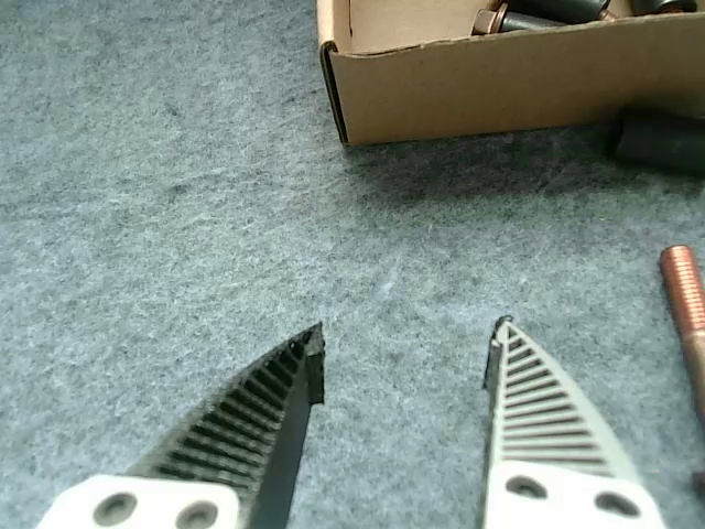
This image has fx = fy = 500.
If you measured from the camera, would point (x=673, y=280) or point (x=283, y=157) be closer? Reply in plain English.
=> That's point (x=673, y=280).
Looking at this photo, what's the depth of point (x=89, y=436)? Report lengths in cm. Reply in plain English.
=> About 16.1 cm from the camera.
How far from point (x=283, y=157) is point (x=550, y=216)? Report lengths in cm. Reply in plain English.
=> About 9.9 cm apart.
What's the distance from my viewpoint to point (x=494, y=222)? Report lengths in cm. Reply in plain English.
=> I'd estimate 17.0 cm.
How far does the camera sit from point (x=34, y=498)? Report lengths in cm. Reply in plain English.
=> It's roughly 15.7 cm from the lens.
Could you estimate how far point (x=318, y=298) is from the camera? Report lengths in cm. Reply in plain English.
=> Somewhere near 16.8 cm.
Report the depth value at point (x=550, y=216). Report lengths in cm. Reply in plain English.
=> About 16.8 cm from the camera.
